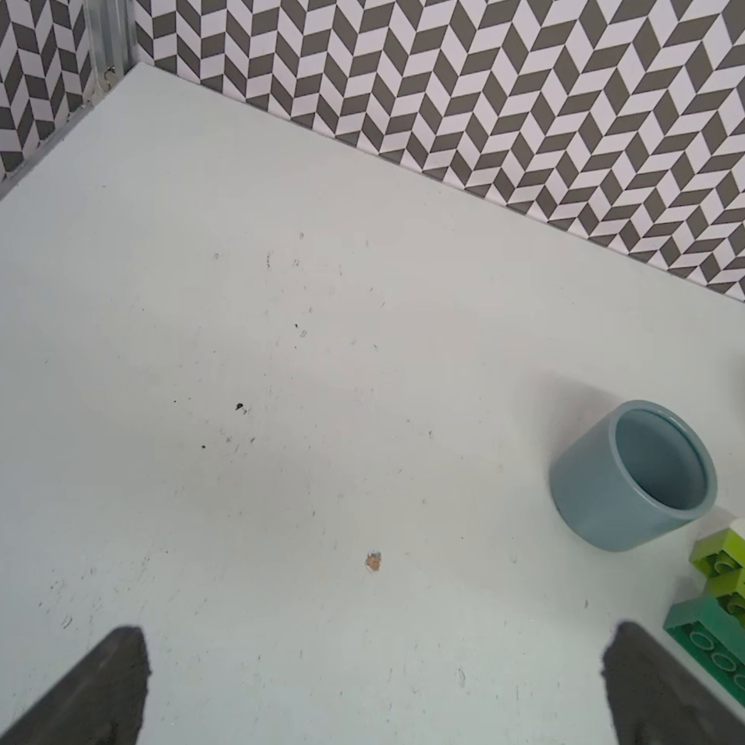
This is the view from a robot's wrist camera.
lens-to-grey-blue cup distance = 326 mm.
